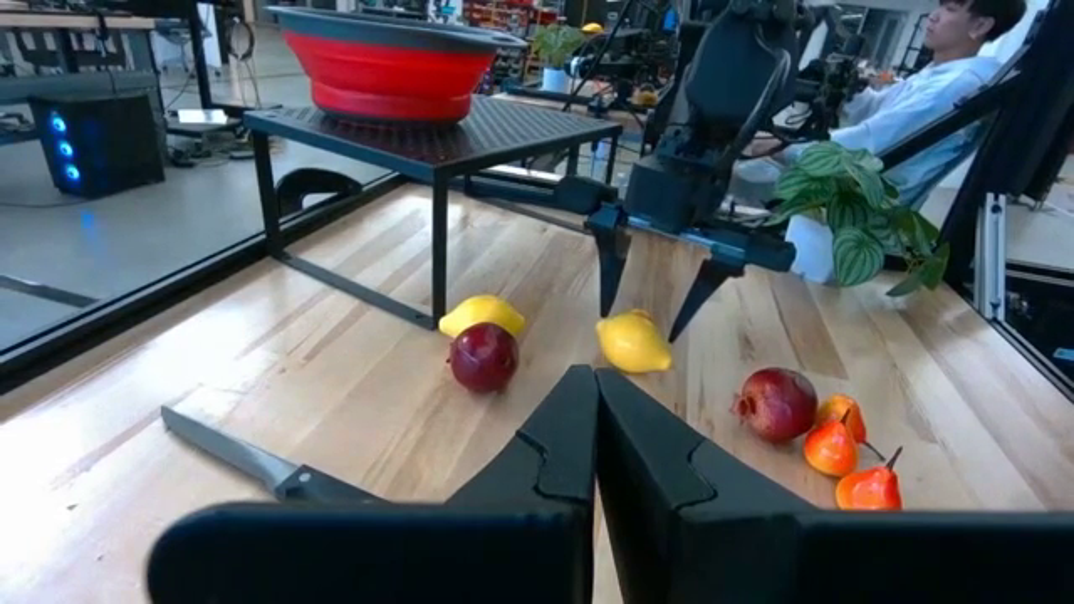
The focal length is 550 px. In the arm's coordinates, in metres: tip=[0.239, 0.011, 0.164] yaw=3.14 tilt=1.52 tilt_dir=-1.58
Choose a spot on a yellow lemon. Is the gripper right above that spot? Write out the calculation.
Yellow lemon: pixel (635, 349)
Spot straight below the gripper: below the image
Error right in the image ≈ 0.078 m
Error up in the image ≈ 0.273 m
Image right, in the arm's axes = (cos(yaw), sin(yaw)) = (cos(3.14), sin(3.14)) = (-1.000, 0.002)
Image up, in the arm's axes = (-sin(yaw), cos(yaw)) = (-0.002, -1.000)
Move = error right × image right + error up × image up = 0.078 × (-1.000, 0.002) + 0.273 × (-0.002, -1.000) = (-0.079, -0.273) m
Goal = tip + move = (0.239, 0.011) + (-0.079, -0.273) = (0.160, -0.262) m
Length of the move = √((-0.079)² + (-0.273)²) = 0.284 m
Lined up (within 0.02 m)? 0.284 ≥ 0.02, so no
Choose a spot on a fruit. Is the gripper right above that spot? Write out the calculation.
Fruit: pixel (774, 405)
Spot straight below the gripper: below the image
Error right in the image ≈ 0.160 m
Error up in the image ≈ 0.209 m
Image right, in the arm's axes = (cos(yaw), sin(yaw)) = (cos(3.14), sin(3.14)) = (-1.000, 0.002)
Image up, in the arm's axes = (-sin(yaw), cos(yaw)) = (-0.002, -1.000)
Move = error right × image right + error up × image up = 0.160 × (-1.000, 0.002) + 0.209 × (-0.002, -1.000) = (-0.160, -0.209) m
Goal = tip + move = (0.239, 0.011) + (-0.160, -0.209) = (0.079, -0.198) m
Length of the move = √((-0.160)² + (-0.209)²) = 0.263 m
Lined up (within 0.02 m)? 0.263 ≥ 0.02, so no
